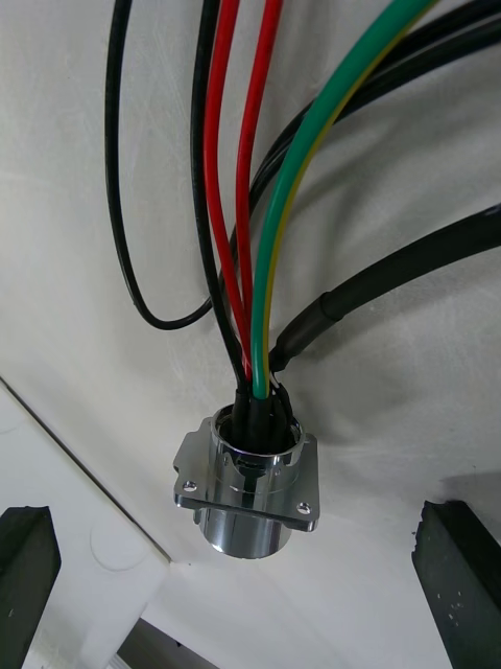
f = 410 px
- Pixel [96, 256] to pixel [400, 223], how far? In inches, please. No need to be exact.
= 5
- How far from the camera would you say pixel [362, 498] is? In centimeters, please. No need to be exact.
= 15
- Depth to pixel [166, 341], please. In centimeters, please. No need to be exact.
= 17
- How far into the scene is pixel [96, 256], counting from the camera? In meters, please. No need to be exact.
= 0.16
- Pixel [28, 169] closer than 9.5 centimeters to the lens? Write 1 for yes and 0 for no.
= 0
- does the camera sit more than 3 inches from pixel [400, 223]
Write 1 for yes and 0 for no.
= 1
